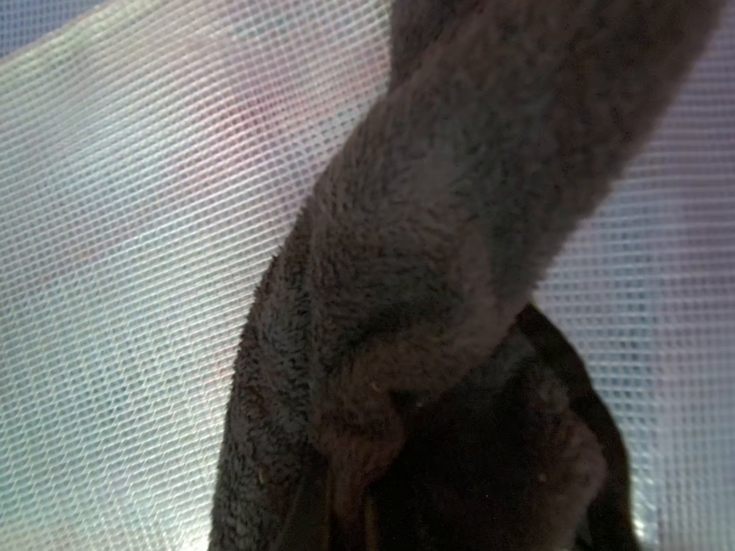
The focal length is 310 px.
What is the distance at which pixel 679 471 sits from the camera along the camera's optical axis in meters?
0.095

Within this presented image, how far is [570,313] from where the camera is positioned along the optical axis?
0.096m

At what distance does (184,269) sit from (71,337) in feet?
0.161

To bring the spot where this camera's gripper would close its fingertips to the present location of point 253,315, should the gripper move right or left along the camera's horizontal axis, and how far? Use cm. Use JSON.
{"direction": "left", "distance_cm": 3.0}

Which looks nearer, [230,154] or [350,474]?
[350,474]

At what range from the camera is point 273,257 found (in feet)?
0.336

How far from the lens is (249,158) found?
0.103 metres

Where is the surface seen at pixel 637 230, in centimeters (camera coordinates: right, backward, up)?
(8.0, -9.7, 1.3)

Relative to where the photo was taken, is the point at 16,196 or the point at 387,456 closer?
the point at 387,456

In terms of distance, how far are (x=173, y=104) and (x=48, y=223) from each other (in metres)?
0.062

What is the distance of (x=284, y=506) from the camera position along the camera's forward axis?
0.262 ft

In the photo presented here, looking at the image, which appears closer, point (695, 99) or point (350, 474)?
point (350, 474)

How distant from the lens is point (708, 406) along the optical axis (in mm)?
96

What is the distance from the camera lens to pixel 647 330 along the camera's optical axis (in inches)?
3.78

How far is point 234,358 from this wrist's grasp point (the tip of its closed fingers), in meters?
0.048

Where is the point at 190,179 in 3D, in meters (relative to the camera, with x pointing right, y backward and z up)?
(-0.062, -0.104, 0.031)

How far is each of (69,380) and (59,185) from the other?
0.217ft

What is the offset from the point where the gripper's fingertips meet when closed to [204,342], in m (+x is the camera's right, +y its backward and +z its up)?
(-0.051, -0.008, 0.028)

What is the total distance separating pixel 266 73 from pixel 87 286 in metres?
0.095

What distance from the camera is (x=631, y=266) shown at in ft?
0.316

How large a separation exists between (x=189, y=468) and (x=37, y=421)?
6.0cm

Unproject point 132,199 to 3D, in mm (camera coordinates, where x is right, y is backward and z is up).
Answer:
(-84, -105, 25)

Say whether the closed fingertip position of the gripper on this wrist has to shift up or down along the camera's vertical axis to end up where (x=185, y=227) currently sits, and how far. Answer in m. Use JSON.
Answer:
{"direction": "up", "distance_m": 0.065}

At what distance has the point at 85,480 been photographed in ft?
0.343
